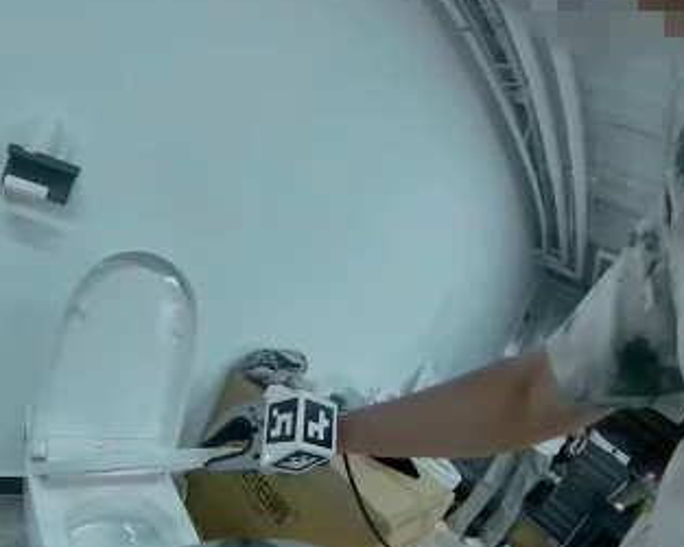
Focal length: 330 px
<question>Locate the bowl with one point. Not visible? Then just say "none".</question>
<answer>column 86, row 530</answer>
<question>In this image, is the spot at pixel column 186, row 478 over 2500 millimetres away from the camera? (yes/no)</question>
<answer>no</answer>
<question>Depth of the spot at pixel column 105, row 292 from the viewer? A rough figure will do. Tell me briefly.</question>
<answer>Somewhere near 635 millimetres.</answer>
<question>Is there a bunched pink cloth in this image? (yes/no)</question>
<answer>no</answer>
